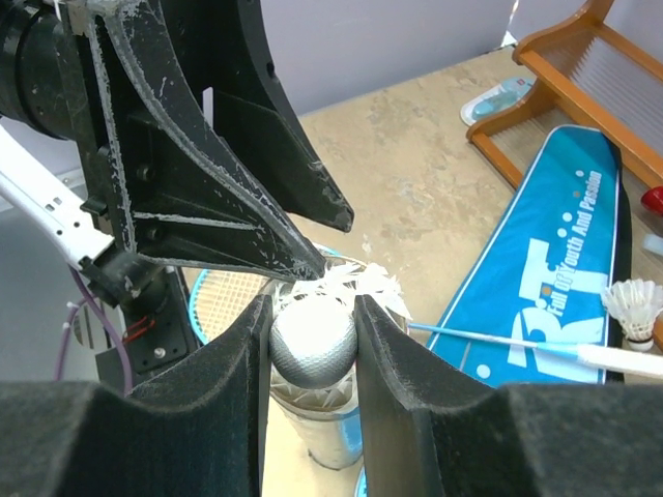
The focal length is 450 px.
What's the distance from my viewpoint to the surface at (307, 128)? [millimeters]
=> 780
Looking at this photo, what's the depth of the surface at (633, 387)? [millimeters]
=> 34
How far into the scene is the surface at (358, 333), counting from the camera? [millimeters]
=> 120
